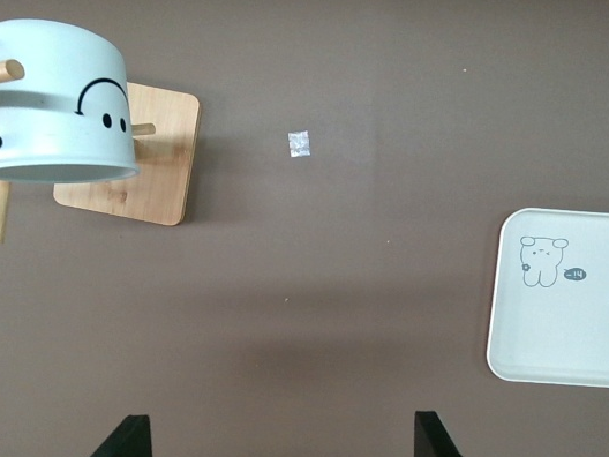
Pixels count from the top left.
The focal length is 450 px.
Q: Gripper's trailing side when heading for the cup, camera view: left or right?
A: Right
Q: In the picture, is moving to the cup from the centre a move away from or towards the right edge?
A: Away from
